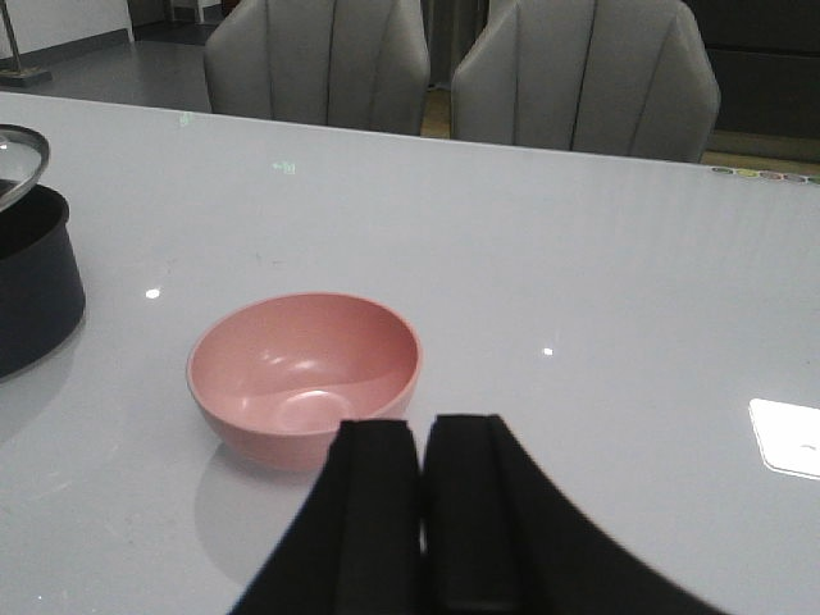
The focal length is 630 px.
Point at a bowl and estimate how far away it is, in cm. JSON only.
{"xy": [291, 365], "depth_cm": 40.4}
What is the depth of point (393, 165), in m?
0.789
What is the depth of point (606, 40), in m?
1.184
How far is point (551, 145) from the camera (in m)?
1.260
